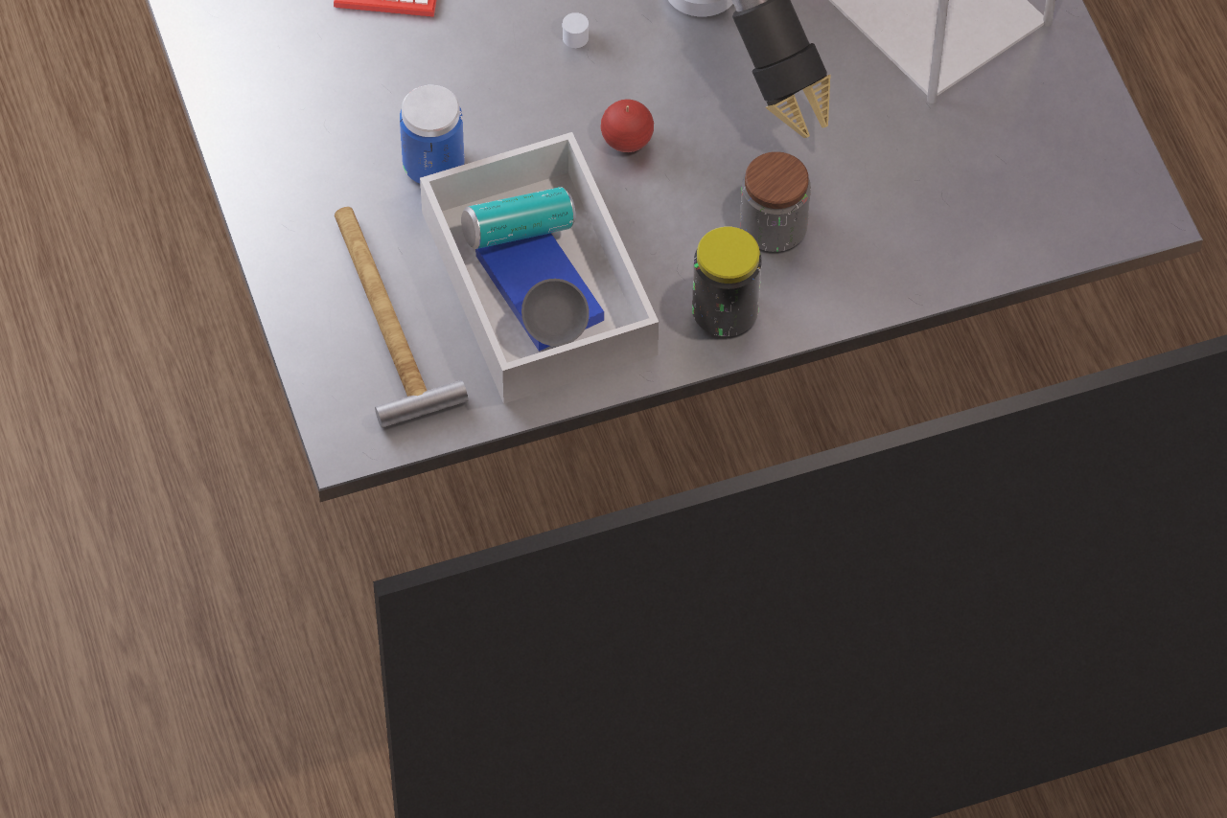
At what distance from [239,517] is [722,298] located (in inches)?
41.71

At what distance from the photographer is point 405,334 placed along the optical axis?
16.343 feet

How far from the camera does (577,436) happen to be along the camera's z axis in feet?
18.895

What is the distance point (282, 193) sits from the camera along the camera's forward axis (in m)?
5.091

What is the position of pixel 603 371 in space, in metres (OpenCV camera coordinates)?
(-0.012, -0.046, 4.951)

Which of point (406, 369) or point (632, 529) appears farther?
point (406, 369)

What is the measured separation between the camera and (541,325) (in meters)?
4.949

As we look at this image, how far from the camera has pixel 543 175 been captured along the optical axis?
509.1cm

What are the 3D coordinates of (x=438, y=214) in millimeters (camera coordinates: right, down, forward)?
(-214, -239, 4985)

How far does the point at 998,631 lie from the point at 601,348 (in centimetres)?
61.7

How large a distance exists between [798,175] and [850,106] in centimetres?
22.5

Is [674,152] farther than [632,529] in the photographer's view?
Yes

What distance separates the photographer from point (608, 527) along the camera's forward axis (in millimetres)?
4501

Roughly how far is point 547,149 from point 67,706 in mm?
1093

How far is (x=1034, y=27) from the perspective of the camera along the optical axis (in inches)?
205.74

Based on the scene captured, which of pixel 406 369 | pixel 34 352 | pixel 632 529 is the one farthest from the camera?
pixel 34 352

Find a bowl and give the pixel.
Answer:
(555, 311)

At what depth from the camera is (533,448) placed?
226.30 inches
